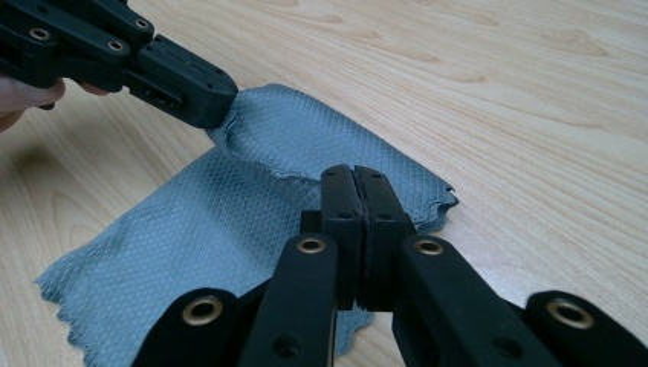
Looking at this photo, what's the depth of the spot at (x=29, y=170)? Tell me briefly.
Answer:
Around 0.204 m.
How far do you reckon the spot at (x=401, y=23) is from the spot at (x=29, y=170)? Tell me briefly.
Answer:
Approximately 0.267 m.
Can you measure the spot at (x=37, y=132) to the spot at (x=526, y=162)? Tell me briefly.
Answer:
0.304 m or so.
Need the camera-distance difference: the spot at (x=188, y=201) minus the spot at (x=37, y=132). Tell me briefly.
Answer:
Around -0.050 m, I think.
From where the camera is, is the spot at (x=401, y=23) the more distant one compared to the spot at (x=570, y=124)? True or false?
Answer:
true
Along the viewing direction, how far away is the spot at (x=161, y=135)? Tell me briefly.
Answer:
Somewhere near 0.209 m.
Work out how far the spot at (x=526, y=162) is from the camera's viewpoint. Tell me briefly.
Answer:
0.166 m.
